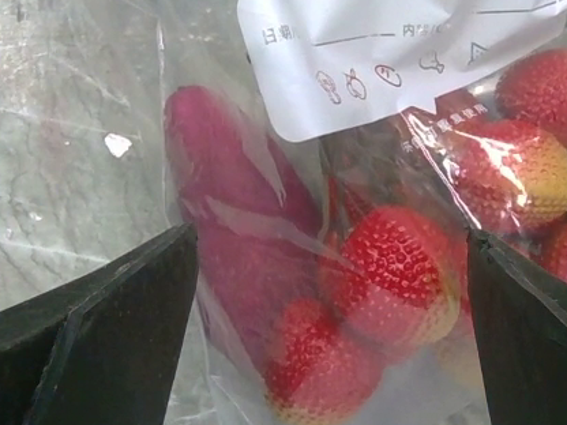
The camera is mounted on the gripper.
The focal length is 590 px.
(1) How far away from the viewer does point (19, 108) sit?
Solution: 0.244m
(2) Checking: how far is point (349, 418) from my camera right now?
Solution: 0.181m
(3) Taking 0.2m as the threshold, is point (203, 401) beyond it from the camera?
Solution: yes
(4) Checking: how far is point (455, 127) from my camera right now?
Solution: 0.173m
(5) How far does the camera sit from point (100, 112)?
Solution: 0.246m
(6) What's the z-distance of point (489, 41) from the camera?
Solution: 0.172m
